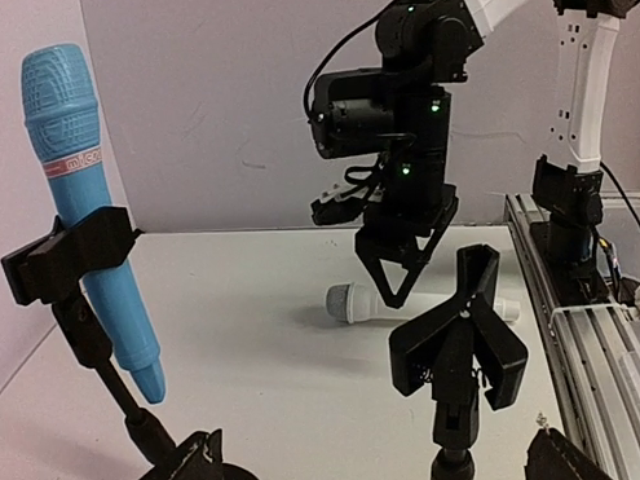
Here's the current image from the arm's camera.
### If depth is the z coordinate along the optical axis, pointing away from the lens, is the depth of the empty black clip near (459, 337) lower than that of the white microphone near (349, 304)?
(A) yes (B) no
A

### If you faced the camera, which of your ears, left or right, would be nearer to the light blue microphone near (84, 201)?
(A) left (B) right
B

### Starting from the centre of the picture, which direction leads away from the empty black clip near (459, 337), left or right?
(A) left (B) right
A

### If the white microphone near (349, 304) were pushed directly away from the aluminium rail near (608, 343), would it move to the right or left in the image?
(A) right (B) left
B

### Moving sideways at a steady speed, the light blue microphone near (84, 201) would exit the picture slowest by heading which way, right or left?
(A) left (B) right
B

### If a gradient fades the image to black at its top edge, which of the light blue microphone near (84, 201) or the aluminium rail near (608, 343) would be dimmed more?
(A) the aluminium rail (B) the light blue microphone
B

